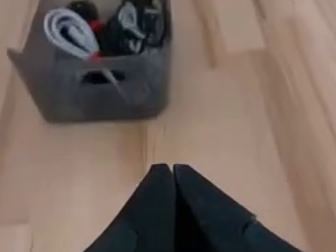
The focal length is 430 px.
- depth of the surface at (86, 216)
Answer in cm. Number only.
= 33.0
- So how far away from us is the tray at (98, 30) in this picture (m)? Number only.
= 0.412
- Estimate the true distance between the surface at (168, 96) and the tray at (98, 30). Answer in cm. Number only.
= 9.7
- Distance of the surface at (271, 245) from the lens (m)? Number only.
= 0.067
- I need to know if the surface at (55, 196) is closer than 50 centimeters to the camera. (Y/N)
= Y.
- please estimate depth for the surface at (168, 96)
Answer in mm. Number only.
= 395
